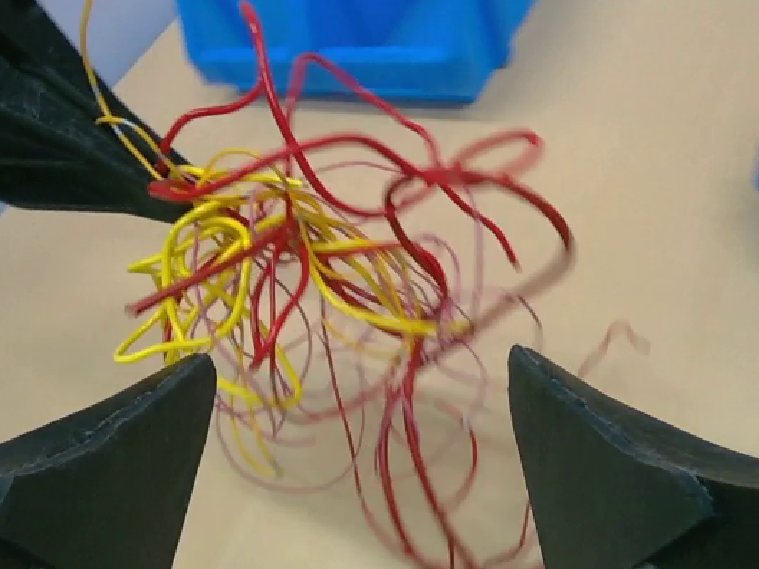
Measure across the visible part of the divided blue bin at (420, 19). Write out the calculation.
True size ≈ 30.8 cm
Opposite edges: (181, 21), (519, 21)
Size in pixels = 519 − 181 = 338 px
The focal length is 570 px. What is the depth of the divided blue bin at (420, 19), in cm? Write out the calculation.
Distance from the camera = focal length × true size / size in pixels = 570 × 30.8 / 338 = 51.9 cm
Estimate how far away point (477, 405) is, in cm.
30.6
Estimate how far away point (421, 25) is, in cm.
52.4
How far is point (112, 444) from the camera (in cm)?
9.3
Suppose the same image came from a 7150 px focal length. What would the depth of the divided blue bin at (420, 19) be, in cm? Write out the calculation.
Distance from the camera = focal length × true size / size in pixels = 7150 × 30.8 / 338 = 651.5 cm
